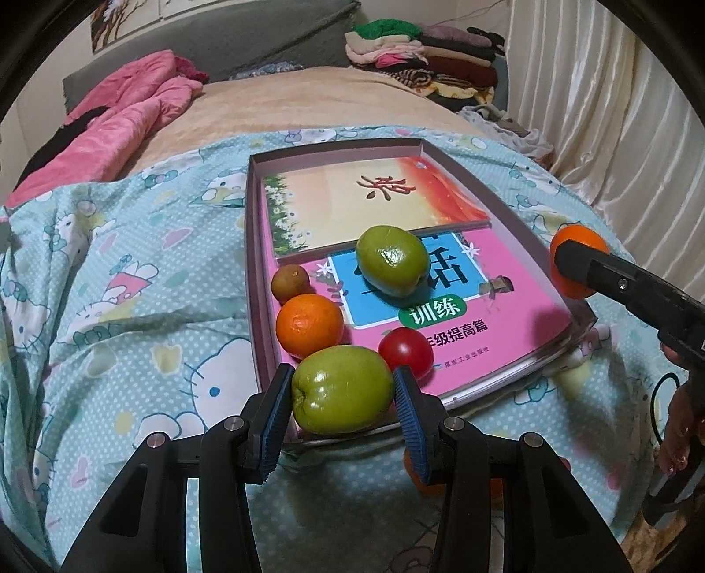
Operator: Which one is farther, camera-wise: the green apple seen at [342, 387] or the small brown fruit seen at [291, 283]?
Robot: the small brown fruit
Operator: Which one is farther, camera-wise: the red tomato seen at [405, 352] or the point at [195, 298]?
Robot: the point at [195, 298]
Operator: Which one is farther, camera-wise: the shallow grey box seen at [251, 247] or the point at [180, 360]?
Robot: the shallow grey box seen at [251, 247]
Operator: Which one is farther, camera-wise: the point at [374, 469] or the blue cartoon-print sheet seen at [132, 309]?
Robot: the blue cartoon-print sheet seen at [132, 309]
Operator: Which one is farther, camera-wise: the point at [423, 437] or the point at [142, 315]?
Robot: the point at [142, 315]
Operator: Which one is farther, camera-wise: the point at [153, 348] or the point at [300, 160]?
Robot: the point at [300, 160]
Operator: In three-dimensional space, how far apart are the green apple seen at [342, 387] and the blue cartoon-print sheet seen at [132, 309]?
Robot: ~0.167 m
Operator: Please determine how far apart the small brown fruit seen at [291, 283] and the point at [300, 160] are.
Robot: ~0.193 m
